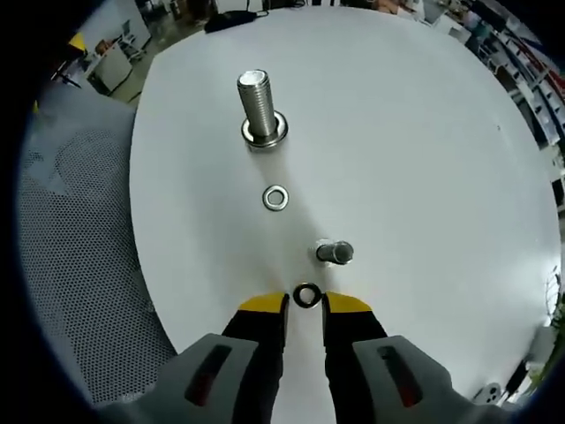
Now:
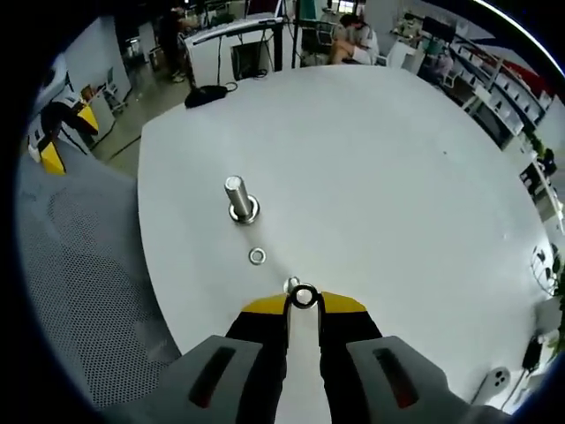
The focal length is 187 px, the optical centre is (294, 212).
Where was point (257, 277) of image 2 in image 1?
[272, 229]
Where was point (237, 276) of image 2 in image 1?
[242, 225]
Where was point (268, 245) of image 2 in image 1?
[293, 183]
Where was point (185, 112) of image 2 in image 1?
[204, 37]
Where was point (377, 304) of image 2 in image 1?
[422, 288]
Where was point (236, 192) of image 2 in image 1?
[254, 90]
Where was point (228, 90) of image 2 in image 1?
[257, 16]
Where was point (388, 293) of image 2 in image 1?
[436, 277]
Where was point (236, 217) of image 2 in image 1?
[251, 139]
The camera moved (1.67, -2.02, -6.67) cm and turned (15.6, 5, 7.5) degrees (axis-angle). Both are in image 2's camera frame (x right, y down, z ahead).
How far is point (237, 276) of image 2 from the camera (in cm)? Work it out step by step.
Match in image 1: (242, 225)
Lens distortion: too large to triangulate
Estimated depth ≈ 19.3 cm
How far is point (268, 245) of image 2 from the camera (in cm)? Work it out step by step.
Match in image 1: (293, 183)
Lens distortion: small
Corrected for the turn = (293, 183) rotated by (-15.6, -5, -7.5) degrees = (276, 236)
Parallax in y = 236 − 245 = -9 px, too small to triangulate
Estimated depth ≈ 21.3 cm
